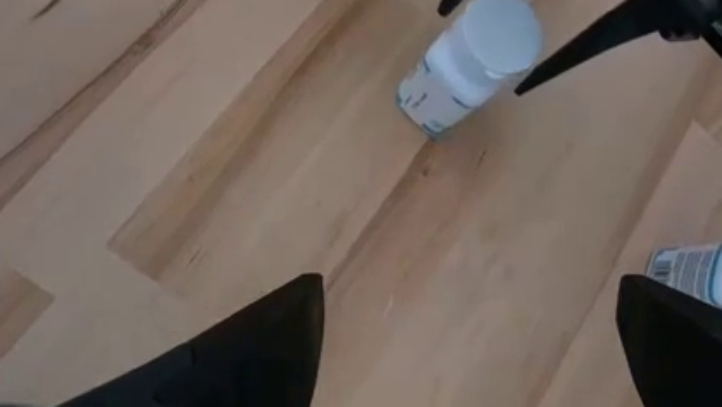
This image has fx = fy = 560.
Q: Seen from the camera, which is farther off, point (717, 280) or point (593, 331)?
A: point (593, 331)
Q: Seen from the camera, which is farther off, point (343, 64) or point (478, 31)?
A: point (343, 64)
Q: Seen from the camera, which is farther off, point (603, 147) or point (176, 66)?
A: point (603, 147)
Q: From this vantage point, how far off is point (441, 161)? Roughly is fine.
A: around 12 in
